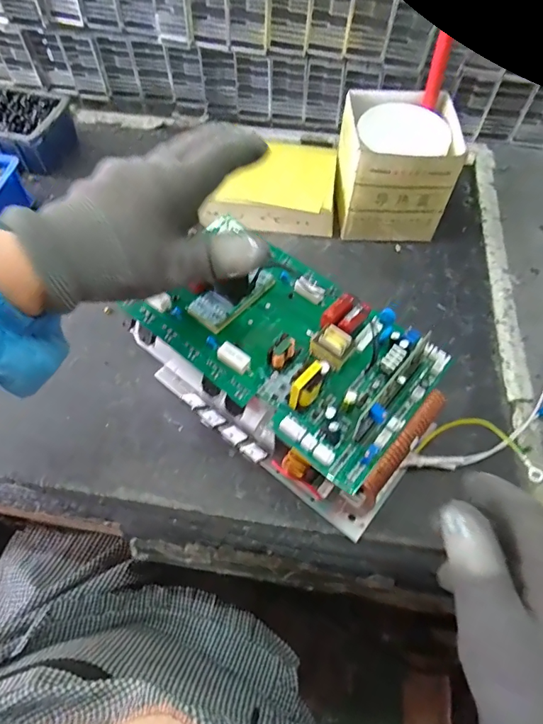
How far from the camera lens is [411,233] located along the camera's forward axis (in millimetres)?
511

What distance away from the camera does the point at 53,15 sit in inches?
23.23

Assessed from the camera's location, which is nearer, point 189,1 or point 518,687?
point 518,687

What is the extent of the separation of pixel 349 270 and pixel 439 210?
11.4cm

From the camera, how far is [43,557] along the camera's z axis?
1.485 feet

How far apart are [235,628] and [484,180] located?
62.2 cm

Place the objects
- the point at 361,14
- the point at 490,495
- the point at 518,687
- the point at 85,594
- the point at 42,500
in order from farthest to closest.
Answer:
the point at 361,14 > the point at 85,594 > the point at 42,500 > the point at 490,495 > the point at 518,687

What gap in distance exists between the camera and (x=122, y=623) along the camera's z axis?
1.482 feet

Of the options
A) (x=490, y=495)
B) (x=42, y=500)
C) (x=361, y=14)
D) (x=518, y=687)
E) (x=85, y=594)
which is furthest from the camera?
(x=361, y=14)

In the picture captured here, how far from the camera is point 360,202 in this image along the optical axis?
0.472m

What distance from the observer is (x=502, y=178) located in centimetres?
59.6

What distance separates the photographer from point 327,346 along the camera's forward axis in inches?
11.97

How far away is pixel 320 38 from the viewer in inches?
22.10

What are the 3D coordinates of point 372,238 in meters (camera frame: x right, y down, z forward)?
(0.117, -0.143, 0.516)

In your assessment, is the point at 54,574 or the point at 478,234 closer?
the point at 54,574

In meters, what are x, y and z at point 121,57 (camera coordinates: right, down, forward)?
(-0.208, -0.424, 0.619)

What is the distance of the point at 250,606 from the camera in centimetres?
100.6

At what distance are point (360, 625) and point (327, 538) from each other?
817 millimetres

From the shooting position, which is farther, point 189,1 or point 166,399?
point 189,1

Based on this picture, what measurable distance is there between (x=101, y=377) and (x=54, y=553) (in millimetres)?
199

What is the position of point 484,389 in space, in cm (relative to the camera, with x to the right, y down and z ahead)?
(20.0, 2.6, 41.9)

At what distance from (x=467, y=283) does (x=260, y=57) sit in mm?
398

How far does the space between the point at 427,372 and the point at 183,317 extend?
0.181 metres
